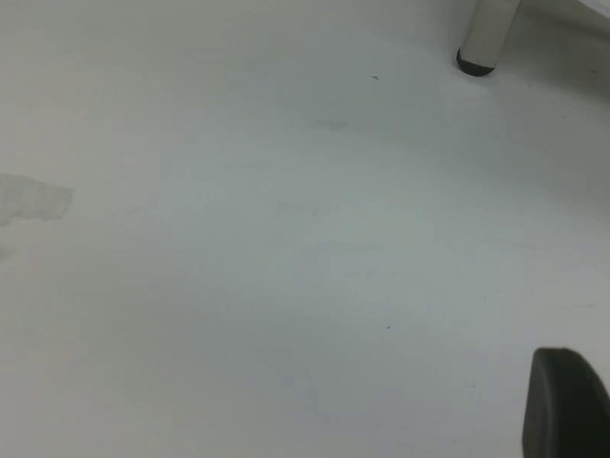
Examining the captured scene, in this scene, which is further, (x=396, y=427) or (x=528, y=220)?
(x=528, y=220)

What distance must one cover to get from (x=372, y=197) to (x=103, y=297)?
11.6cm

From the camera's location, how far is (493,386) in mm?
236

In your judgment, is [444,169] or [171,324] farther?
[444,169]

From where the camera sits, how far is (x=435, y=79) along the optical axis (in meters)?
0.360

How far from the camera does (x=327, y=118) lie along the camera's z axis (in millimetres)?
320

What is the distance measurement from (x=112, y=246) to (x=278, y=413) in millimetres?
85

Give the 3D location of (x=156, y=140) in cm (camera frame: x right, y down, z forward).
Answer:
(-6.0, -3.6, 28.9)

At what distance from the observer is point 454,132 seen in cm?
33.2

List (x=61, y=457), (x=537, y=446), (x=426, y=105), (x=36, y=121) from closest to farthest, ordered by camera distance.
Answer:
(x=537, y=446)
(x=61, y=457)
(x=36, y=121)
(x=426, y=105)

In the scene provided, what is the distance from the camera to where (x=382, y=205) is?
0.944 ft

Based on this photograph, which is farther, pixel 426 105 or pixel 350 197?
pixel 426 105

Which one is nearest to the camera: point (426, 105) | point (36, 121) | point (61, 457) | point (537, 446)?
point (537, 446)

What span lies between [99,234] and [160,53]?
0.376 ft

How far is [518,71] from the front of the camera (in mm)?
382

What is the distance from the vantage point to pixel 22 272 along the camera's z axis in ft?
0.774

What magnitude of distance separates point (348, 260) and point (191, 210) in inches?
2.48

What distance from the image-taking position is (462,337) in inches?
9.78

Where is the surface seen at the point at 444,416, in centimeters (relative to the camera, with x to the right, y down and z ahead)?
(4.7, 6.3, 22.5)

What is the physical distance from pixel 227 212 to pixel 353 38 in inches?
5.94

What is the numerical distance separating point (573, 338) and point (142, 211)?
0.171m

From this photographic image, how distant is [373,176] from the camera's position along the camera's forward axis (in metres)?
0.299

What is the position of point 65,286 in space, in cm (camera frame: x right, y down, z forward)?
(-7.8, 1.9, 23.5)
